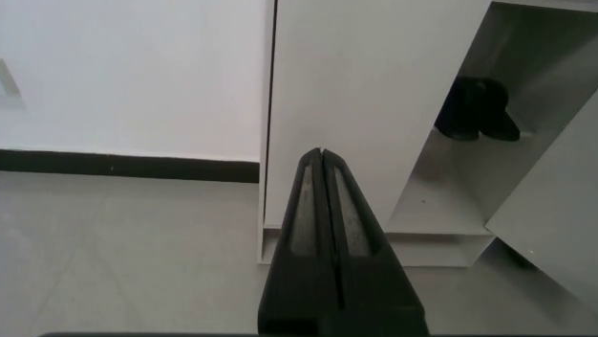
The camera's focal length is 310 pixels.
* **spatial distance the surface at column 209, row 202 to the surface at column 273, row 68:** 506 millimetres
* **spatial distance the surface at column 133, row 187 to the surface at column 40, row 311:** 319 millimetres
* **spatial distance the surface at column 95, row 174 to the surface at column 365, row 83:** 748 millimetres
